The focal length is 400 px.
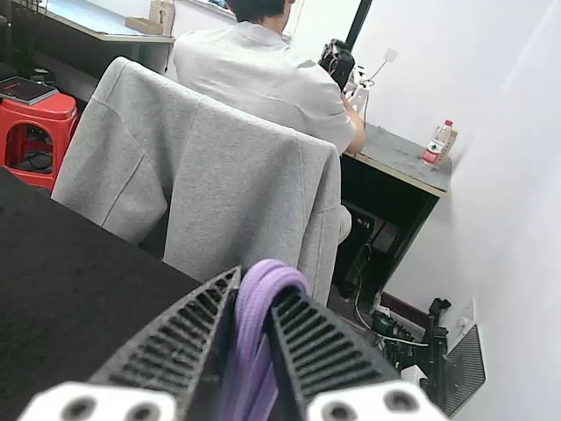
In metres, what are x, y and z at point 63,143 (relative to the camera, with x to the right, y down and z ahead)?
(-0.890, -0.267, 1.681)

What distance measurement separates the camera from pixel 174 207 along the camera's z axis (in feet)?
2.674

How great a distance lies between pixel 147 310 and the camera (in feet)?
1.850

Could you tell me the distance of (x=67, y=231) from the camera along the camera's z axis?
0.645m

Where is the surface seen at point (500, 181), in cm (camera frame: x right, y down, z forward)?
(95.5, -10.5, 168.9)

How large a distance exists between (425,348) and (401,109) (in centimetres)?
115.2

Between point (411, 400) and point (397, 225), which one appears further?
point (397, 225)

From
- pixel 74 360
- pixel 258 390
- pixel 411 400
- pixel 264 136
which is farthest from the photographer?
pixel 264 136

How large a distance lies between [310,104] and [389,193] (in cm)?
116.7

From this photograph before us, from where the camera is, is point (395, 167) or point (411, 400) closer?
point (411, 400)

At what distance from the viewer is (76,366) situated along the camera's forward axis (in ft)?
1.518

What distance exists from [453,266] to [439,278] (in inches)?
3.75

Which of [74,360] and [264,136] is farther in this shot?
[264,136]

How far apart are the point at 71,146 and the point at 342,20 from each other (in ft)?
5.249

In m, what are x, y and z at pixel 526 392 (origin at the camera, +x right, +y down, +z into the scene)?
(0.628, 0.464, 0.990)

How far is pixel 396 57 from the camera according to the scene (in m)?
1.945

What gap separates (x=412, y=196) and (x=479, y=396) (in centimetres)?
95.3

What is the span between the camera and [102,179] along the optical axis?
2.739 ft

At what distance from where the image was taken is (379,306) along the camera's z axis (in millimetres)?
1968

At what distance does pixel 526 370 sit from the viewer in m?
1.041

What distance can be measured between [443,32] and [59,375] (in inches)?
78.17

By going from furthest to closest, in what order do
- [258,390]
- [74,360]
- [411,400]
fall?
1. [74,360]
2. [258,390]
3. [411,400]

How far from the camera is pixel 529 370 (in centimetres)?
102.1
